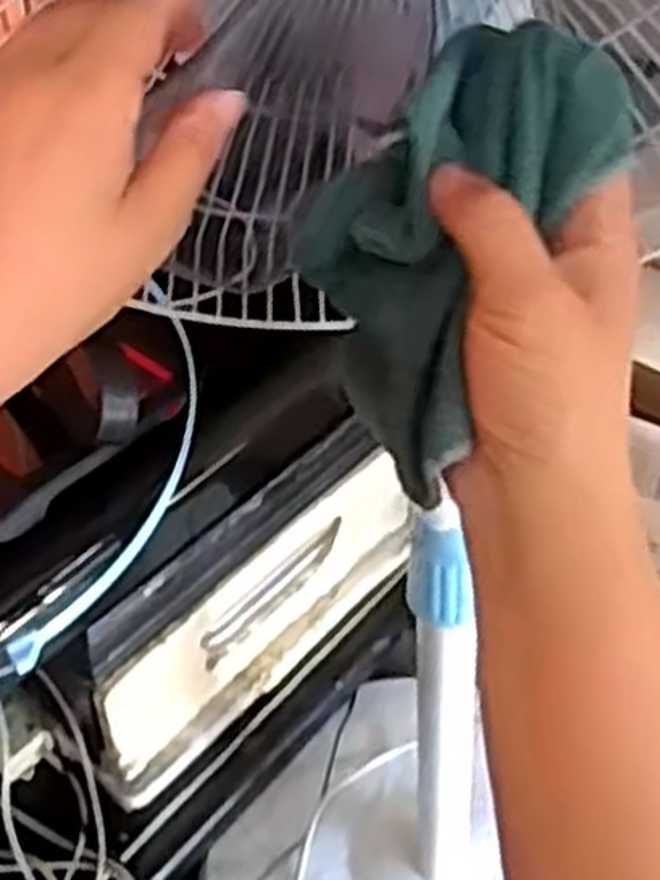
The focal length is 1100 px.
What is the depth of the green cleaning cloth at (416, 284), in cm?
35.0
